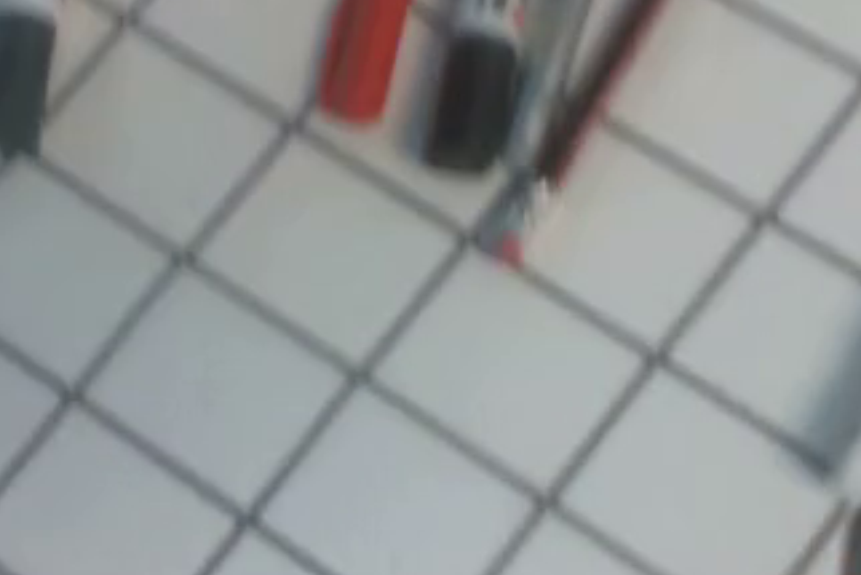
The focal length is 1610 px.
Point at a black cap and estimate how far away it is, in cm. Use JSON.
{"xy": [479, 73], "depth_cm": 35.1}
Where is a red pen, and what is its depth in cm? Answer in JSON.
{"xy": [367, 28], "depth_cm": 36.0}
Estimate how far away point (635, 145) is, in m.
0.35
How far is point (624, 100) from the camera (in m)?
0.35
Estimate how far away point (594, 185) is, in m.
0.35
